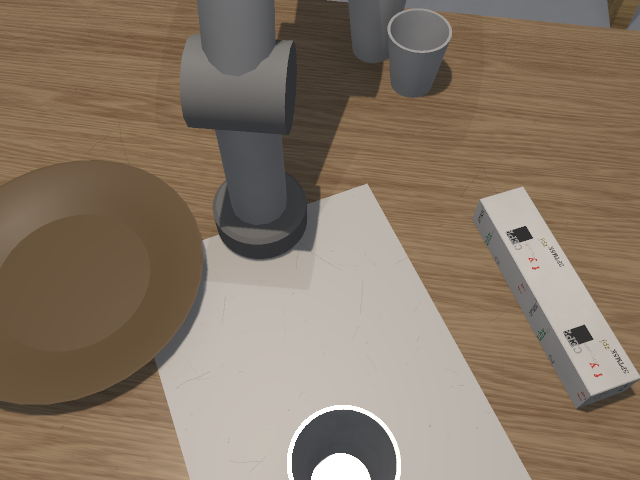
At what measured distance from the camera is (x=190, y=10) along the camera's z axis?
0.790 m

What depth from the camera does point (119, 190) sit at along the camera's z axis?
0.634 m

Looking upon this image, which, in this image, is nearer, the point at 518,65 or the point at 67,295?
the point at 67,295

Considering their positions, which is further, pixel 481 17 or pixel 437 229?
pixel 481 17

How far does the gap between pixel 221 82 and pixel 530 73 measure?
1.429 feet

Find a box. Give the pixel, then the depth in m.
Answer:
[554, 299], 0.546 m

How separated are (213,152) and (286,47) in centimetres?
25.2

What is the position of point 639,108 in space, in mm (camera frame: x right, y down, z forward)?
(353, -145, 705)

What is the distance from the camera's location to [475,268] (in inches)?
23.76

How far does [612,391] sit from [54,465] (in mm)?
456

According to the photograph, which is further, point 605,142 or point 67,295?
point 605,142

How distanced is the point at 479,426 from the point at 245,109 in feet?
1.041

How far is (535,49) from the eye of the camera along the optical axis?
29.64 inches

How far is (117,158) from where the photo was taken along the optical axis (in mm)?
672

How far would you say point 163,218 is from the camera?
2.023 feet

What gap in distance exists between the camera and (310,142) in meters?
0.682

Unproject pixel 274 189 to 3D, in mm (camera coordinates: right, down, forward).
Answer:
(-39, -44, 552)

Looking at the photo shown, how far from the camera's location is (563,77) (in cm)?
73.0
